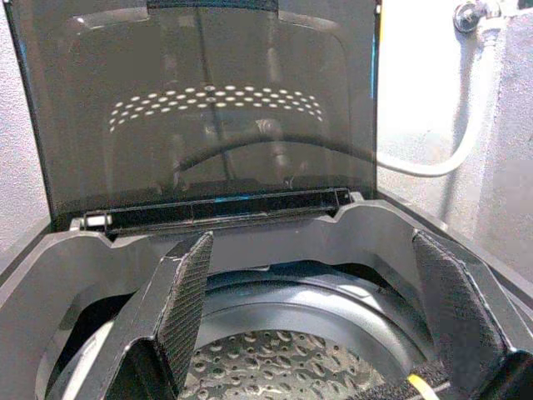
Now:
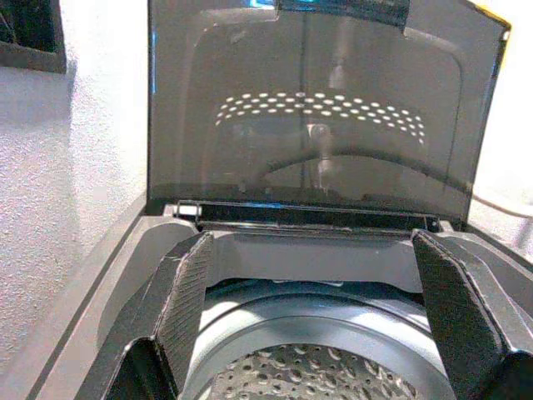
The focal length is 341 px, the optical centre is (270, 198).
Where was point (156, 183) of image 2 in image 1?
[58, 199]
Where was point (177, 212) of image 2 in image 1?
[85, 224]
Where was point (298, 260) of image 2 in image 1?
[220, 252]
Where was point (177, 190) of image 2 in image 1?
[83, 203]
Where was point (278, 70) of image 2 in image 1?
[162, 69]
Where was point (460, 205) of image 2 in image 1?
[367, 174]
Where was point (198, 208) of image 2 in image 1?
[107, 217]
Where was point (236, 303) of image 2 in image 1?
hidden
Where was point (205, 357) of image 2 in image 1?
hidden
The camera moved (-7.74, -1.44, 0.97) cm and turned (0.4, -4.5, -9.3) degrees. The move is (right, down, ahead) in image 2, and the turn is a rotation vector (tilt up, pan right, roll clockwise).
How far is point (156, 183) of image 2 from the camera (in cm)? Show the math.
Same point in image 1: (58, 199)
Lens distortion: small
Without the rotation = (58, 199) rotated by (-0.4, 4.5, 9.3) degrees = (96, 171)
Shift in x = 96 - 156 = -60 px
Pixels from centre = 96 - 270 = -174 px
Depth = (focal length × move right - pixels from centre × move ahead) / shift = (341 × (-7.74) - (-174) × 0.97) / (-60) = (-2639.34 - (-168.78)) / (-60) = -2470.56 / (-60) = 41.2 cm
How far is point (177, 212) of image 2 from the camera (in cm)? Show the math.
Same point in image 1: (85, 224)
Lens distortion: small
Without the rotation = (85, 224) rotated by (-0.4, 4.5, 9.3) degrees = (116, 198)
Shift in x = 116 - 177 = -61 px
Pixels from centre = 116 - 270 = -154 px
Depth = (focal length × move right - pixels from centre × move ahead) / shift = (341 × (-7.74) - (-154) × 0.97) / (-61) = (-2639.34 - (-149.38)) / (-61) = -2489.96 / (-61) = 40.8 cm
